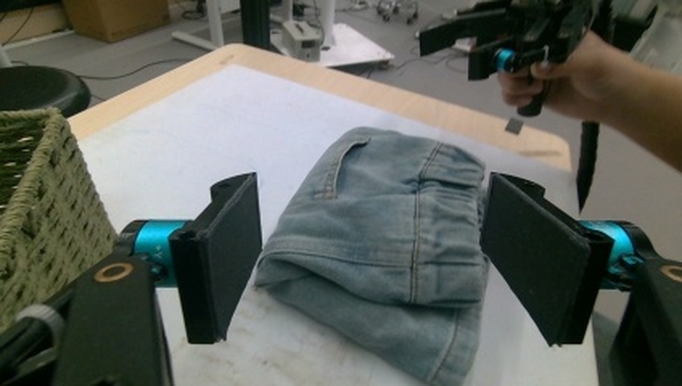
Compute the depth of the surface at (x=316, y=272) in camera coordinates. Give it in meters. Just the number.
0.242
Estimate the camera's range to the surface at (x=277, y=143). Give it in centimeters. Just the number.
39.9
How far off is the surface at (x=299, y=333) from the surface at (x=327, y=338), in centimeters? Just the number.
1.9
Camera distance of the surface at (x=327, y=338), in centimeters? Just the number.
24.1
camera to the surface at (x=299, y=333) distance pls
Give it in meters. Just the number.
0.241
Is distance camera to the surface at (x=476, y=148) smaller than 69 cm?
yes
